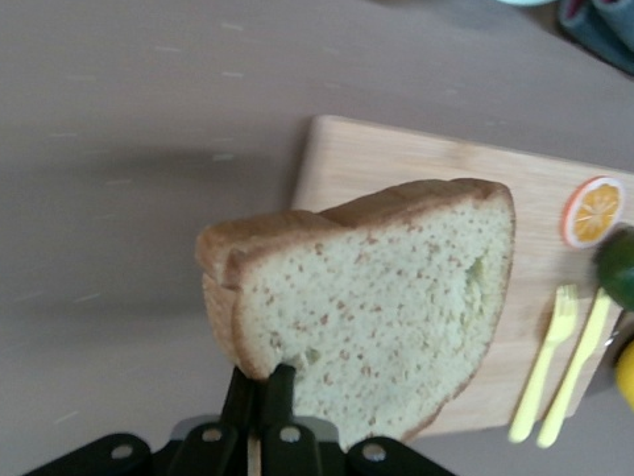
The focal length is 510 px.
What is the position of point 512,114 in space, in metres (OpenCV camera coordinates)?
(0.130, -0.083, 0.341)

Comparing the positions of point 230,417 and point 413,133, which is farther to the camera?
point 413,133

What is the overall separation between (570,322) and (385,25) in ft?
0.931

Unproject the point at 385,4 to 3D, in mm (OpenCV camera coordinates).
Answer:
(38, -129, 277)

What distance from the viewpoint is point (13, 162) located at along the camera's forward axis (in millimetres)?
239

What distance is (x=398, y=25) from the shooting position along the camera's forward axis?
0.285 m

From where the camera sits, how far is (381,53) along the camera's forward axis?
28.8cm

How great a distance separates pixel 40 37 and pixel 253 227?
0.157 m

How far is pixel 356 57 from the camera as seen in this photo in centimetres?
28.3

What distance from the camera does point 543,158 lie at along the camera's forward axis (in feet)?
1.148

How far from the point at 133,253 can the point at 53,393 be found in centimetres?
9.9

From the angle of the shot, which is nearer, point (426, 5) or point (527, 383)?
point (426, 5)

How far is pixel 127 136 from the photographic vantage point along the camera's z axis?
25.4 centimetres

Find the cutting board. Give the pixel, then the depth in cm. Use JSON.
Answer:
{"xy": [401, 164], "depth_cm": 30.8}

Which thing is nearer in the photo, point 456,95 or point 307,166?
point 307,166

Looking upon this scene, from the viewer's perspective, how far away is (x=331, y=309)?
0.162 meters

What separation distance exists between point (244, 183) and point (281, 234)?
15.0 centimetres

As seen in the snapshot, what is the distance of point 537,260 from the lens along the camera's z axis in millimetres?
387
